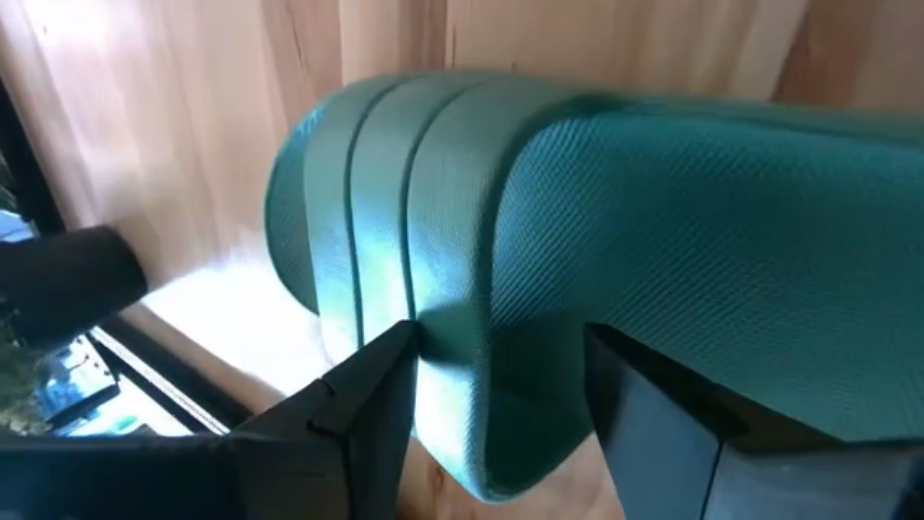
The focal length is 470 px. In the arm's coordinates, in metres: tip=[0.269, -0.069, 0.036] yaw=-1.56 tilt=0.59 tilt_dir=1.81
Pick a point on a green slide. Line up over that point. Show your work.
Green slide: pixel (572, 207)
Spot straight below the gripper: (508, 346)
Offset right in the picture ≈ 0.002 m
Offset up in the picture ≈ 0.026 m
Picture right, in the arm's axes = (cos(yaw), sin(yaw)) = (cos(-1.56), sin(-1.56)) = (0.011, -1.000)
Picture up, in the arm's axes = (-sin(yaw), cos(yaw)) = (1.000, 0.011)
Move = offset right × picture right + offset up × picture up = 0.002 × (0.011, -1.000) + 0.026 × (1.000, 0.011) = (0.026, -0.002) m
Target = tip + move = (0.269, -0.069) + (0.026, -0.002) = (0.295, -0.071) m
Length of the move = √(0.026² + (-0.002)²) = 0.026 m
Lined up before the move (within 0.02 m)? 0.026 ≥ 0.02, so no
